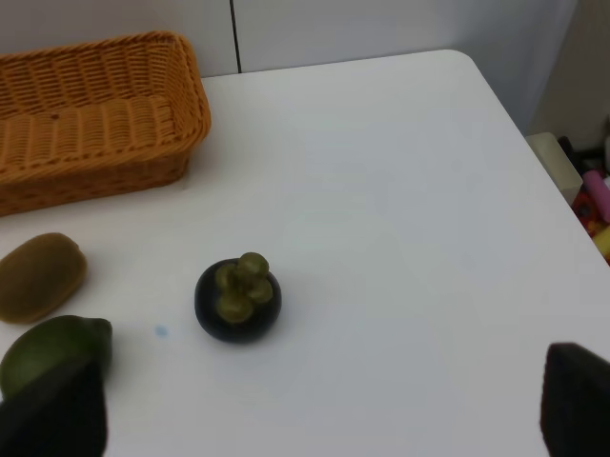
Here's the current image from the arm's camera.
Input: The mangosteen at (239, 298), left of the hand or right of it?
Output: left
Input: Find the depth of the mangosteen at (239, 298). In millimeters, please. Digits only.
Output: 396
